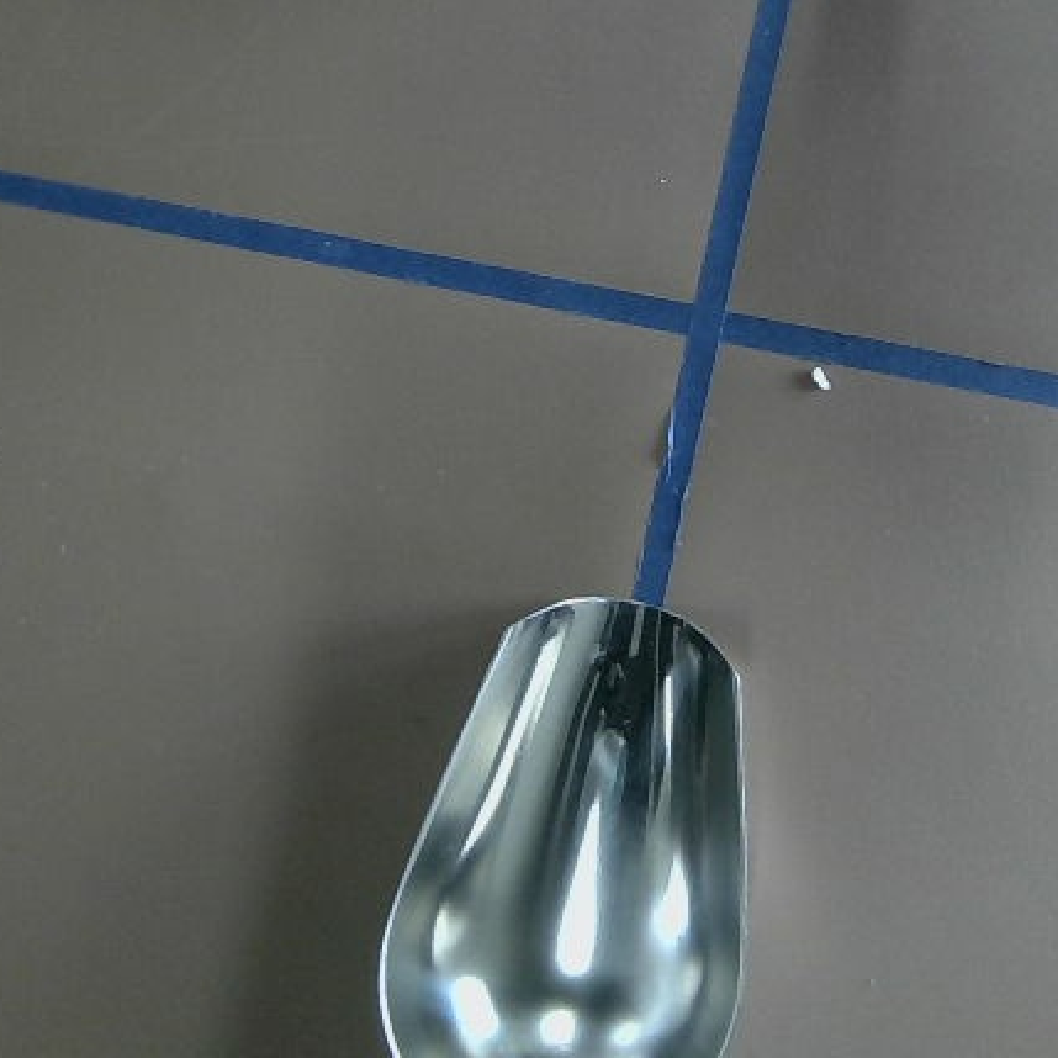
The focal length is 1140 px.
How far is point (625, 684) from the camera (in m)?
0.338
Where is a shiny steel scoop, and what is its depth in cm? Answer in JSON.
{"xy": [565, 921], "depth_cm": 32.2}
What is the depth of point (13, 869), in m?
0.355
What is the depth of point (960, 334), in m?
0.353
